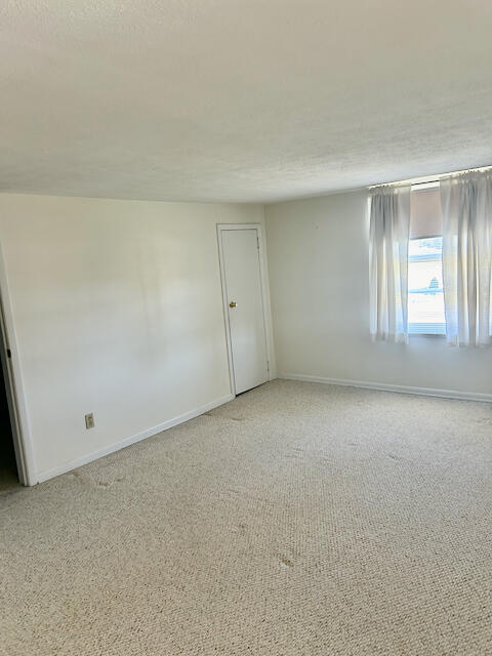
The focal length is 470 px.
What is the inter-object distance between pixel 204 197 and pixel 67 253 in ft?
4.67

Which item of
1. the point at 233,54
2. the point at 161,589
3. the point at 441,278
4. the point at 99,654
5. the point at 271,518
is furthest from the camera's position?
the point at 441,278

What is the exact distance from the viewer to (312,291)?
5672 millimetres

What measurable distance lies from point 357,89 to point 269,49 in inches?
22.6

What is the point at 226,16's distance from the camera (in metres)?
1.24

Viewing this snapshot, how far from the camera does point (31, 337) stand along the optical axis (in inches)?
141

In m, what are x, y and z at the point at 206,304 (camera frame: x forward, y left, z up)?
(5.11, 0.43, 0.25)

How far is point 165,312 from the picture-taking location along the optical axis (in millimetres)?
4652

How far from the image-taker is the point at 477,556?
241cm

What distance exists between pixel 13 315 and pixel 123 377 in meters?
1.13

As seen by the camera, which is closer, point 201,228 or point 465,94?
point 465,94

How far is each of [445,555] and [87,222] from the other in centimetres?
348

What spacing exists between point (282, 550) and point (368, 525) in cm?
55

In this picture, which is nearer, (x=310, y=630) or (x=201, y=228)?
(x=310, y=630)

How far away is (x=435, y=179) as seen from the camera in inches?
180

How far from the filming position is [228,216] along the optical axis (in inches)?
212

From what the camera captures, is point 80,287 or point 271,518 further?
point 80,287

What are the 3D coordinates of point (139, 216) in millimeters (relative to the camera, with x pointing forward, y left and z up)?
(4383, 986, 1034)

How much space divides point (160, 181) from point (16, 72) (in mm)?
2060

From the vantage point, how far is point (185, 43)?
53.9 inches

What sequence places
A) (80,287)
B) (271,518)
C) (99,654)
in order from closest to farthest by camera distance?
1. (99,654)
2. (271,518)
3. (80,287)

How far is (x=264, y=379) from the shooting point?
596cm

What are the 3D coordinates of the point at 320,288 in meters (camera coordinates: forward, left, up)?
(5.59, -0.88, 0.47)
